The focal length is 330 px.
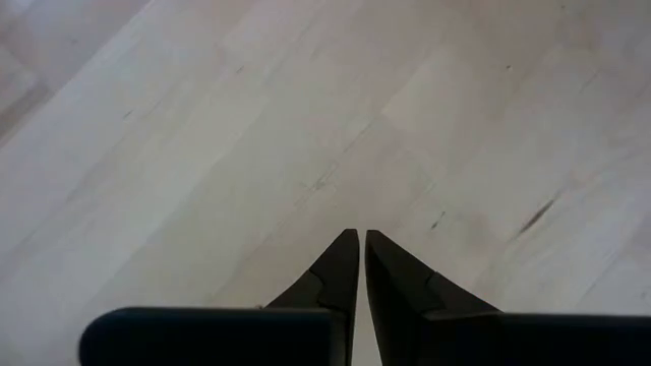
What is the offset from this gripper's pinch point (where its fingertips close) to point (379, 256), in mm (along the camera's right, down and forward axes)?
(3, -1, -26)

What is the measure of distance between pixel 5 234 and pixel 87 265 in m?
0.048

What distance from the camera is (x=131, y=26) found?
18.4 cm

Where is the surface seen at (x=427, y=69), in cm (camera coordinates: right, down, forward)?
(5.4, -6.4, 18.0)

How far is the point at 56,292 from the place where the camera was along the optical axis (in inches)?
6.66

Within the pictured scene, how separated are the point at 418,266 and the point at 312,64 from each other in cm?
13.8

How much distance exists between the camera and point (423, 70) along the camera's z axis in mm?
180

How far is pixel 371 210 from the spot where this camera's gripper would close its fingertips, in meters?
0.064

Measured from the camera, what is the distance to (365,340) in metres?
0.165

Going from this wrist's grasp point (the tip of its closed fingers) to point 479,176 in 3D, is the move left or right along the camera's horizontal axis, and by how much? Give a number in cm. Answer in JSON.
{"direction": "right", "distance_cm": 7.0}

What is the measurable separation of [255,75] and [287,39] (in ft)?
0.089

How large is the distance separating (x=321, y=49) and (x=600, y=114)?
155 mm

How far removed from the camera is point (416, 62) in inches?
7.09

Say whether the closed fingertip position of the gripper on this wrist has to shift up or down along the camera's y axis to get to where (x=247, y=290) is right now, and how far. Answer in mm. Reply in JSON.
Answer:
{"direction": "down", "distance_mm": 34}

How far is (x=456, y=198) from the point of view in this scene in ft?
0.564

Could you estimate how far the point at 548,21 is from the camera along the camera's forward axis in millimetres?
182

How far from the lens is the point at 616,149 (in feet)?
0.570

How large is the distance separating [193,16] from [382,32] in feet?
0.351

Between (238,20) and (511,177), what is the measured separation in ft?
0.564

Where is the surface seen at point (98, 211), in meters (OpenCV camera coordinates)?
(-0.122, 0.014, 0.173)

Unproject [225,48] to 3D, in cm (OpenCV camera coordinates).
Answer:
(-5.7, -7.7, 18.2)

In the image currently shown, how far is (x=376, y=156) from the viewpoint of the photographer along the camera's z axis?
0.175m
